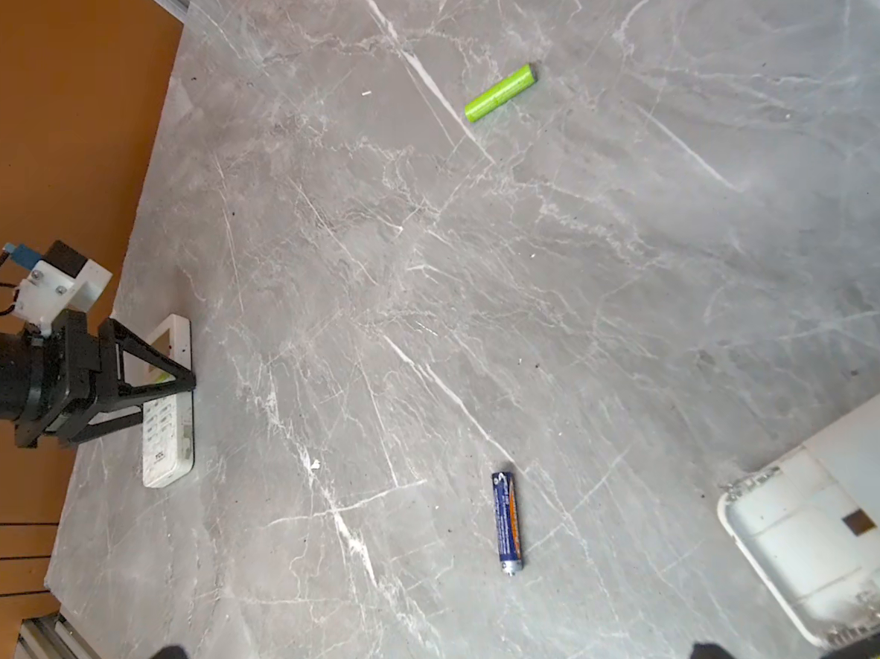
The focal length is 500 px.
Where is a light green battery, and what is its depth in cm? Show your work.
Position in the image: (520, 80)
Endpoints: (466, 115), (532, 72)
Size in the image = sqrt((532 - 466)**2 + (115 - 72)**2) = 79 px
Actual size ~ 4.2 cm
Distance = focal length * actual size / size in the image = 500 * 4.2 / 79 = 26.6 cm
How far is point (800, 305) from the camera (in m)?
0.188
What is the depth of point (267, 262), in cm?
40.8
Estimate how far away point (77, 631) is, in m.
0.520
